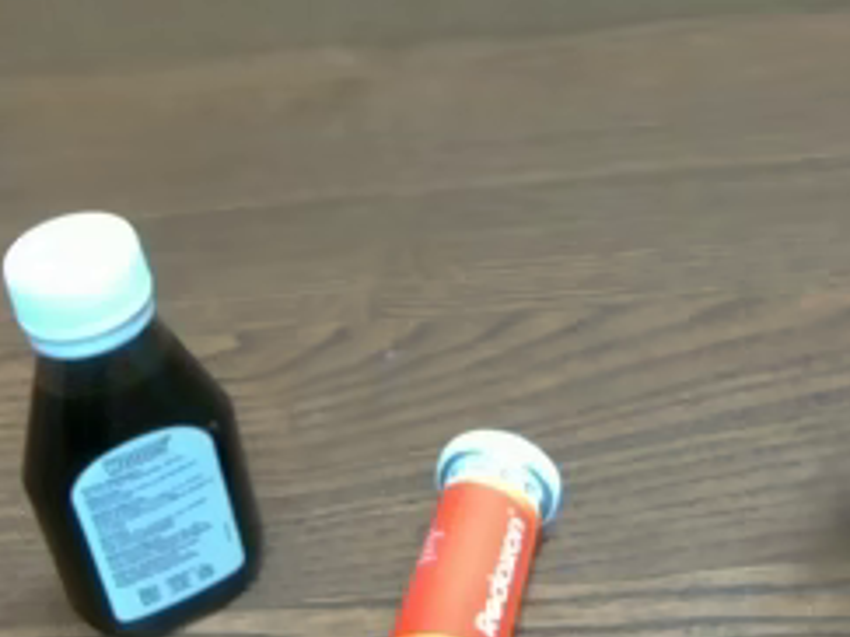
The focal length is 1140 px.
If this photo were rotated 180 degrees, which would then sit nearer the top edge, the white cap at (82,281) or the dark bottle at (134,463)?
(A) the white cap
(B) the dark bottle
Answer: B
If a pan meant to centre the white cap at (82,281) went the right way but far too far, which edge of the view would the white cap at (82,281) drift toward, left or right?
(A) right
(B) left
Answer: A
